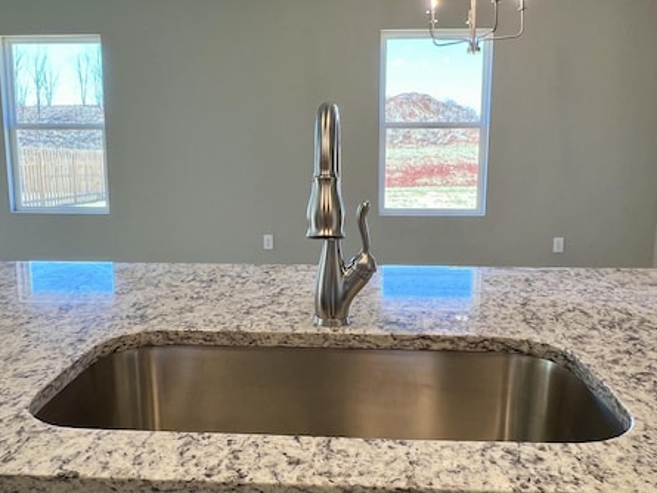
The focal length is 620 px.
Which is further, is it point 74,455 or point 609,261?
point 609,261

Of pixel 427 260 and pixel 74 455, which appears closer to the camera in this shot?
pixel 74 455

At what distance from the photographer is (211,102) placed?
15.9ft

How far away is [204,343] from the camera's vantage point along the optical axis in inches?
42.6

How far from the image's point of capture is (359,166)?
486 centimetres

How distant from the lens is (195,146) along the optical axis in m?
4.91

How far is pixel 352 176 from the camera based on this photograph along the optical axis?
4.88 meters

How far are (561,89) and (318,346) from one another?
4207 mm

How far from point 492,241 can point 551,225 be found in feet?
1.51

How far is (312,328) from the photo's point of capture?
3.58 ft

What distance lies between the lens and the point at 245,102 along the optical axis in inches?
190

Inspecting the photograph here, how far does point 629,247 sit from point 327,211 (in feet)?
14.7

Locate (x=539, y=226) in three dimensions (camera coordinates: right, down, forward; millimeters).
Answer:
(1638, -155, 4868)

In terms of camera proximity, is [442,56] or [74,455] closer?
[74,455]

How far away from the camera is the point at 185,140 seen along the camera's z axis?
4897 millimetres

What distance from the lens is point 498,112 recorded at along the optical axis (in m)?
4.73

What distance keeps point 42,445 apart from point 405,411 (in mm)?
604

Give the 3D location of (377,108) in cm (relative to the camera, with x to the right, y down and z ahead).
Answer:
(37, -106, 477)

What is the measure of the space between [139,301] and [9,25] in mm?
4536

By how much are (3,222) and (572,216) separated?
15.0 feet

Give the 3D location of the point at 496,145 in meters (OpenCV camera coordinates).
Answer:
(1.28, -0.77, 4.77)
